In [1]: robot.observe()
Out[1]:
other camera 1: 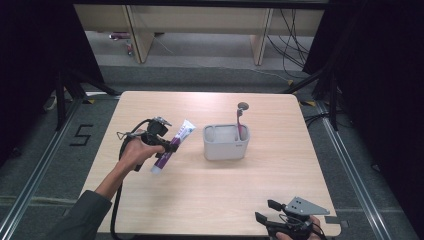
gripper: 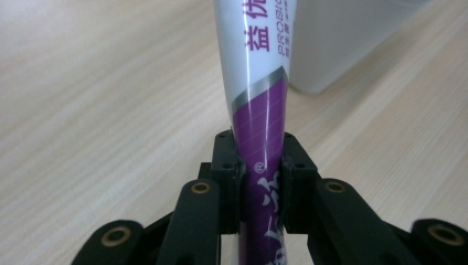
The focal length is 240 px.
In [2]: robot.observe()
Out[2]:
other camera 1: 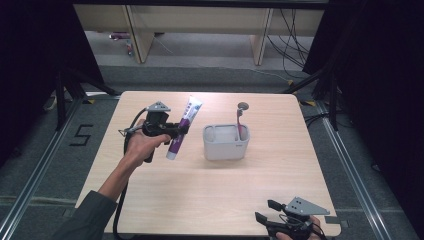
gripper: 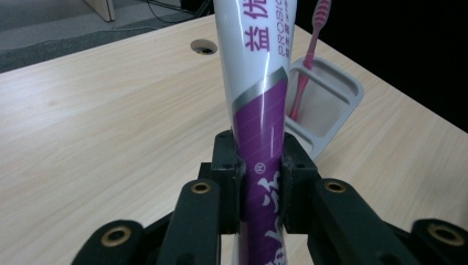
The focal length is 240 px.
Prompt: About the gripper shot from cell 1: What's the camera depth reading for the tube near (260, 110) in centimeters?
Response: 8.3 centimeters

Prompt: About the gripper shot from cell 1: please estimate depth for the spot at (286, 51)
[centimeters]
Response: 8.5 centimeters

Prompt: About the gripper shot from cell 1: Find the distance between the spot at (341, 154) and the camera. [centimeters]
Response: 20.2 centimeters

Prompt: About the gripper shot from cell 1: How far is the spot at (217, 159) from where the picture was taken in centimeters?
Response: 8.2 centimeters

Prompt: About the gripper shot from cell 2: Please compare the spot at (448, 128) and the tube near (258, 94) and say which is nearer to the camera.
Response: the tube near (258, 94)

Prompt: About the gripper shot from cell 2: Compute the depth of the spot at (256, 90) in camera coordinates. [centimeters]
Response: 8.0 centimeters

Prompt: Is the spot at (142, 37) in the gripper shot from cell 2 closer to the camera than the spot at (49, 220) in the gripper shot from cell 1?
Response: no

